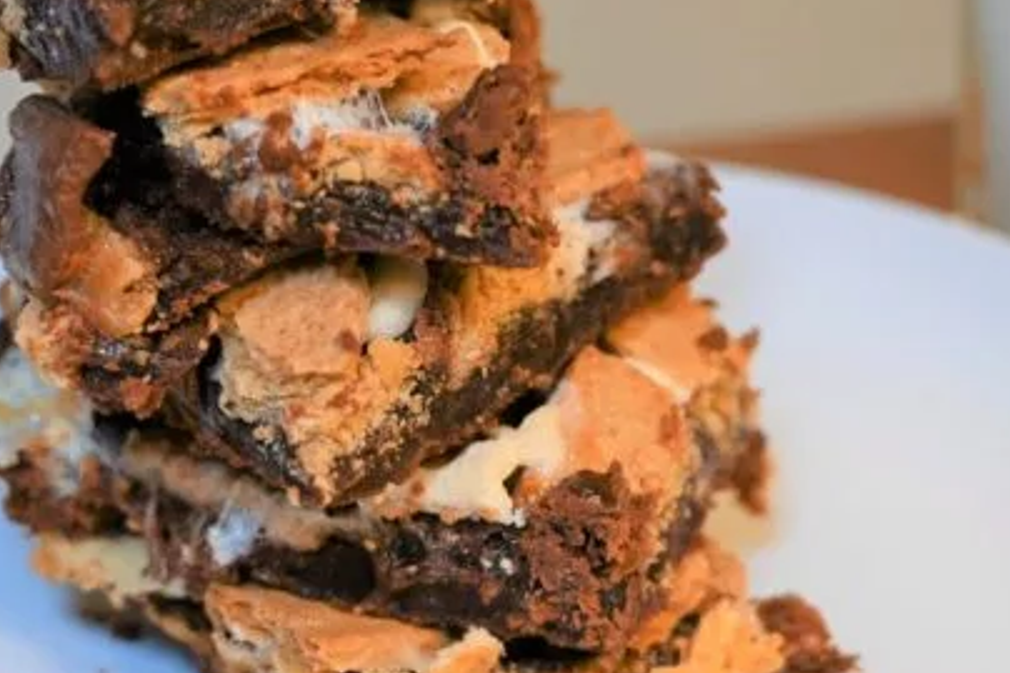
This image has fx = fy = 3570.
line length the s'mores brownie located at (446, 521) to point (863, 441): 8.2 centimetres.
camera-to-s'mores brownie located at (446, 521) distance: 39.0 centimetres.
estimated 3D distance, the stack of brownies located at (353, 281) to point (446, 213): 1.3 centimetres.
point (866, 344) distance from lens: 47.3 centimetres.
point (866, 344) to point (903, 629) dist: 6.7 centimetres.
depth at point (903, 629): 41.5 centimetres.
